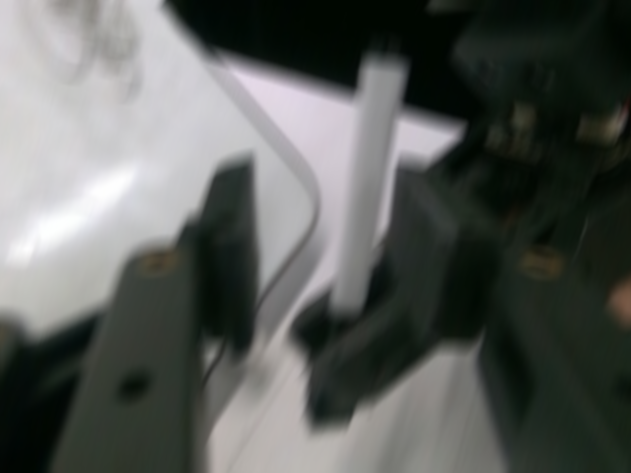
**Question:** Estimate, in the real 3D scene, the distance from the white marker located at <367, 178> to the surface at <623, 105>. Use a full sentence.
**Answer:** The straight-line distance between the white marker located at <367, 178> and the surface at <623, 105> is 7.4 centimetres.

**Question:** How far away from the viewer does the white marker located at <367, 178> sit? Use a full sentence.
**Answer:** In this image, the depth of the white marker located at <367, 178> is roughly 11.9 centimetres.

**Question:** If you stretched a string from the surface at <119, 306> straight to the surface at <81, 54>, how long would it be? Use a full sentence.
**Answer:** Between the surface at <119, 306> and the surface at <81, 54>, the distance is 19.4 centimetres.

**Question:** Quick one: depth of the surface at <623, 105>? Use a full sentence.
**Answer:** The distance from the camera to the surface at <623, 105> is 12.1 centimetres.

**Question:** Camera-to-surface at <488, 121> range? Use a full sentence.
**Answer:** The surface at <488, 121> is at a depth of 16.3 centimetres.

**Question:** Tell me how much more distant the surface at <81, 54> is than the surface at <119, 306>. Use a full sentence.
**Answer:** The camera's distance to the surface at <81, 54> is greater than its distance to the surface at <119, 306> by 14.2 centimetres.

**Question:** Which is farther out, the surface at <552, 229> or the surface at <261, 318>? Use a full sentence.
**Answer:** Between the surface at <552, 229> and the surface at <261, 318>, the object deeper in the scene is the surface at <261, 318>.

